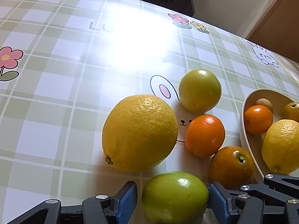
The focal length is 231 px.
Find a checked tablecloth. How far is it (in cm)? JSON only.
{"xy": [39, 125], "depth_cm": 17.0}
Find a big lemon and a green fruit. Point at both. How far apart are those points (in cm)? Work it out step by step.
Big lemon: at (140, 132), depth ≈ 14.9 cm
Green fruit: at (175, 200), depth ≈ 13.3 cm
Offset across the image ≈ 4.6 cm
Depth offset = 14.9 − 13.3 = 1.6 cm
Distance = √(offset across the image² + depth offset²) = √(4.6² + 1.6²) = 4.9 cm
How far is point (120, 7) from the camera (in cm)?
32.5
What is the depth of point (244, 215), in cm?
8.6
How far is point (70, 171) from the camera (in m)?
0.16
